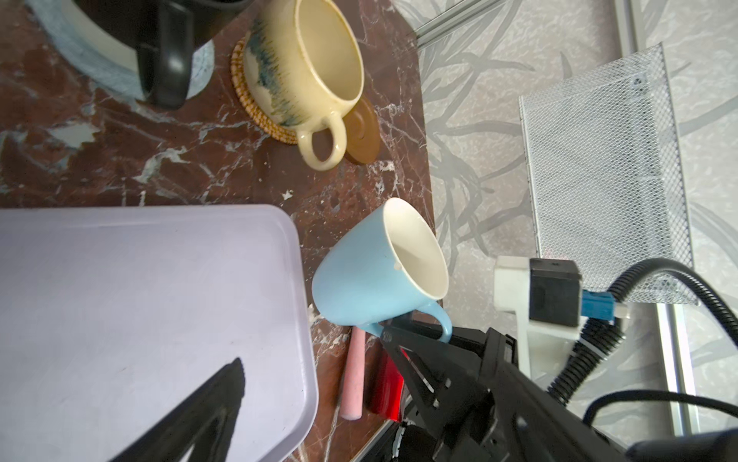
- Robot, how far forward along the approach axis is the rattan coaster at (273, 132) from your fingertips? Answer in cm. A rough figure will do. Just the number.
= 23
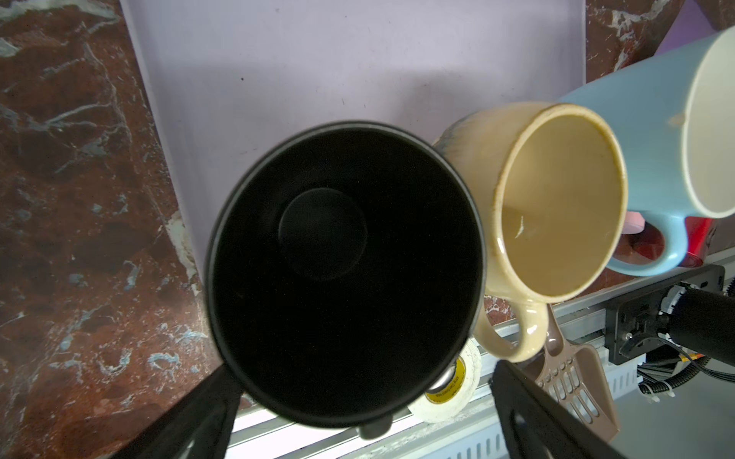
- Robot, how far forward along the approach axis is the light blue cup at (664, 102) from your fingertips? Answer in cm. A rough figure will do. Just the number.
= 6
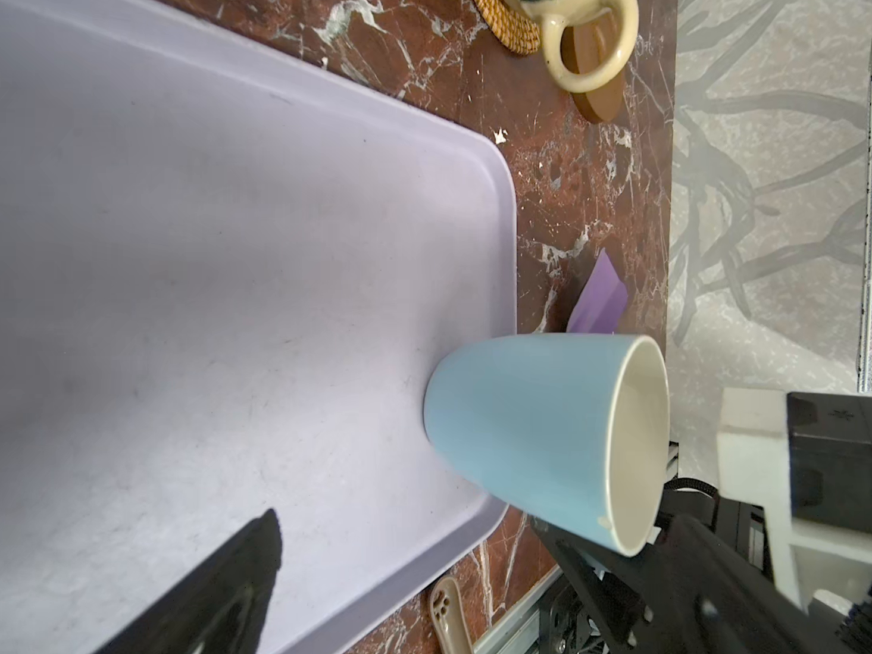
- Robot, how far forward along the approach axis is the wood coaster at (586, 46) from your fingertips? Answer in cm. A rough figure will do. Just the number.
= 33
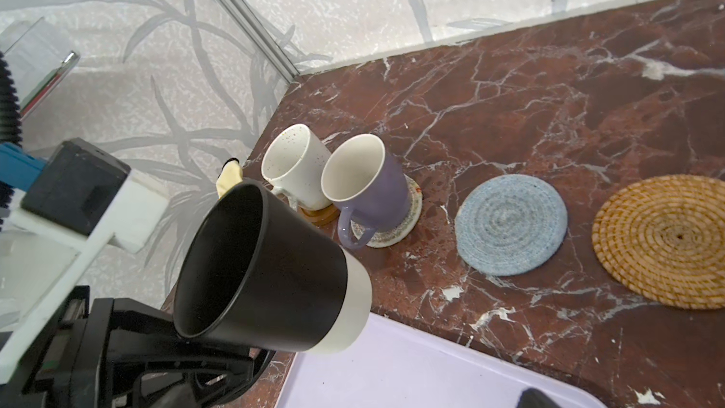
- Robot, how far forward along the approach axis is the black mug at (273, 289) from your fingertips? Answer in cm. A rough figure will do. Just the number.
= 7
